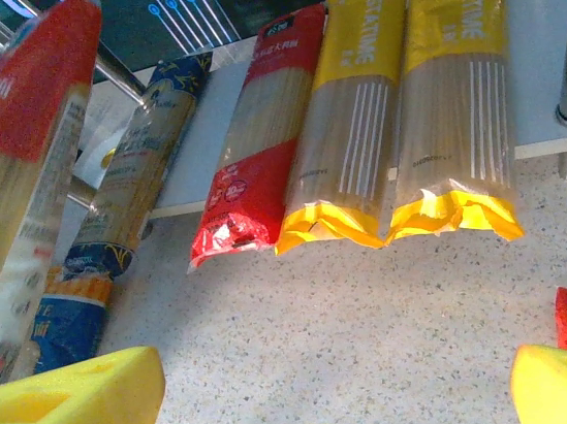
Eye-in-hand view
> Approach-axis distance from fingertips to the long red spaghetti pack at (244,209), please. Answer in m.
0.200 m.
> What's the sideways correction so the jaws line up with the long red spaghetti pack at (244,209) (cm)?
6.5 cm left.
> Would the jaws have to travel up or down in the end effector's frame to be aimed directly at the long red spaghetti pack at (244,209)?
Down.
